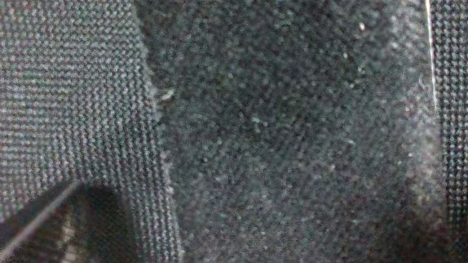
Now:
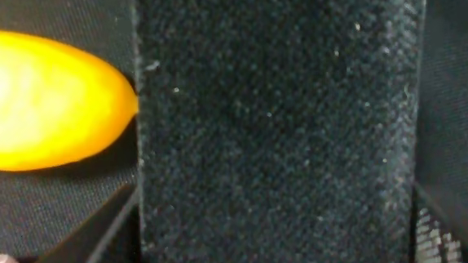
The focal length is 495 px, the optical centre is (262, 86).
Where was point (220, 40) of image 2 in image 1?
moved
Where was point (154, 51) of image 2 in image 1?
moved
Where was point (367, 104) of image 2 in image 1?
moved
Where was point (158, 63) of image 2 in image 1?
moved
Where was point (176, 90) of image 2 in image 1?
moved
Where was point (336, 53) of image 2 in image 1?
moved
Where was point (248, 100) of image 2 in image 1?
moved
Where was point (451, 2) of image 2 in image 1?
out of view
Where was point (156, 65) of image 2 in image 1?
moved
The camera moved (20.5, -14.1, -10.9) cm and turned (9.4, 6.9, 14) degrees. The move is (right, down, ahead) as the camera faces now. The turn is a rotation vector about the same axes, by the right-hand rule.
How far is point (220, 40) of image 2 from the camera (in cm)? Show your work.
Match in image 1: it moved, so can't triangulate
Depth by eye ≈ 8.4 cm
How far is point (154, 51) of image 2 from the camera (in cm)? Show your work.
Match in image 1: it moved, so can't triangulate
Depth by eye ≈ 8.4 cm
